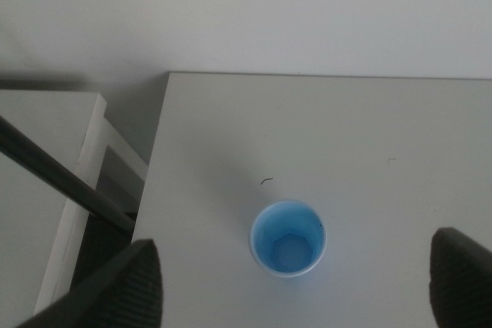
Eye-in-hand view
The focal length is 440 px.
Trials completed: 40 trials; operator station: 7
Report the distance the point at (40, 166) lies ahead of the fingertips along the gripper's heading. Approximately 216 mm
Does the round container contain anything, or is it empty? The container appears to be empty.
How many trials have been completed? 40 trials
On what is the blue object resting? The blue object is resting on a pale, flat tabletop.
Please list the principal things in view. A blue cup, pale tabletops, a dark bar, a pale wall and dark gripper fingers
